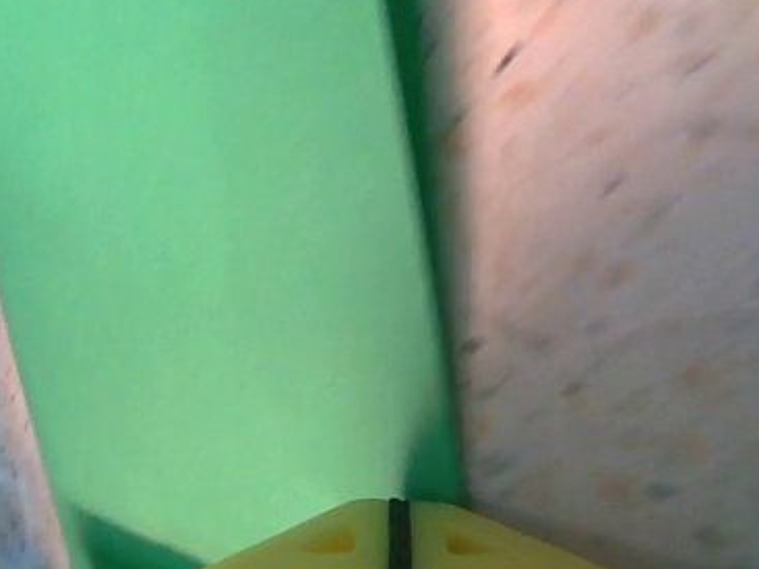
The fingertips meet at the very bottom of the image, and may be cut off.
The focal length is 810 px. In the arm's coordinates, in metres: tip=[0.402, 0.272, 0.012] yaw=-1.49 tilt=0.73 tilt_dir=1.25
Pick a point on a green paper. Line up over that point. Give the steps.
Green paper: pixel (166, 63)
Going straight down, the gripper lands at: (425, 532)
Error right in the image ≈ -0.040 m
Error up in the image ≈ 0.055 m
Image right, in the arm's axes = (cos(yaw), sin(yaw)) = (cos(-1.49), sin(-1.49)) = (0.081, -0.997)
Image up, in the arm's axes = (-sin(yaw), cos(yaw)) = (0.997, 0.081)
Move = error right × image right + error up × image up = -0.040 × (0.081, -0.997) + 0.055 × (0.997, 0.081) = (0.052, 0.044) m
Goal = tip + move = (0.402, 0.272) + (0.052, 0.044) = (0.454, 0.316) m
Length of the move = √(0.052² + 0.044²) = 0.068 m
Lined up before moving (within 0.02 m)? 0.068 ≥ 0.02, so no
